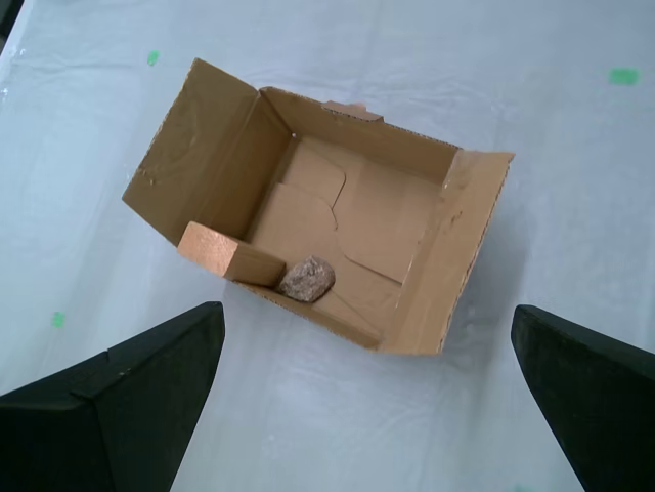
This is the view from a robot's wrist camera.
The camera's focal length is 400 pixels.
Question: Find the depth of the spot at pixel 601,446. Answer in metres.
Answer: 0.076 metres

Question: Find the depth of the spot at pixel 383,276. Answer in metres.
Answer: 0.464 metres

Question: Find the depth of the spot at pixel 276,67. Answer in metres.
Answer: 0.567 metres

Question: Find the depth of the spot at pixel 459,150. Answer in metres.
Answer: 0.358 metres

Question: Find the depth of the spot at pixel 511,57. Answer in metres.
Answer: 0.486 metres

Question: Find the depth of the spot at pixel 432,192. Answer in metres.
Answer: 0.466 metres

